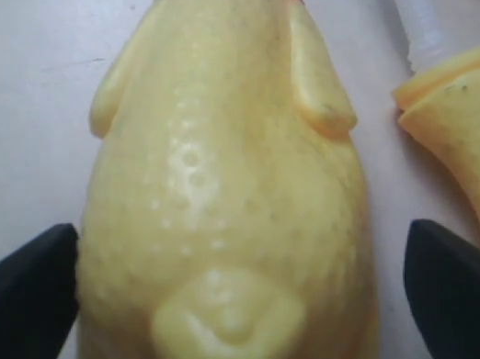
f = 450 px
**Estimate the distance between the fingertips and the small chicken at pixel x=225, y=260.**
43 millimetres

